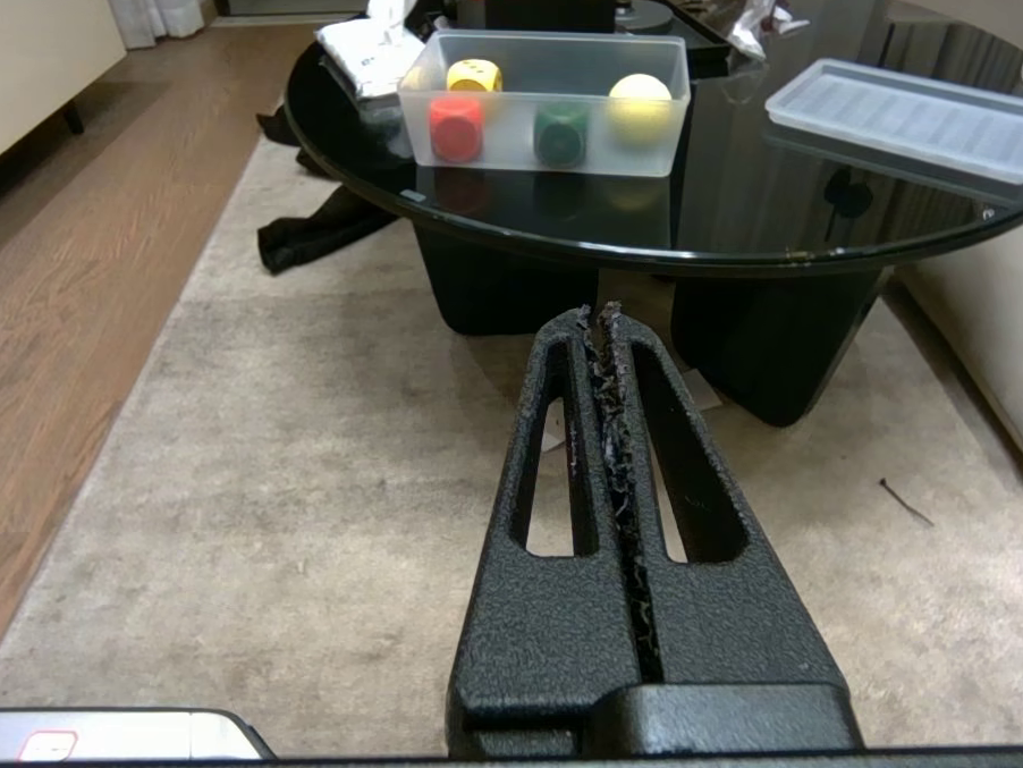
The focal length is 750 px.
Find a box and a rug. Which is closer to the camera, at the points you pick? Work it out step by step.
Box: at (499, 131), depth ≈ 66.7 cm
Rug: at (252, 588), depth ≈ 82.8 cm
Comparison: 66.7 < 82.8
Closer: box
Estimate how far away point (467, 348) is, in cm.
113.4
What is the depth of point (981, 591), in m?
0.817
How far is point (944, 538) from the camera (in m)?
0.872
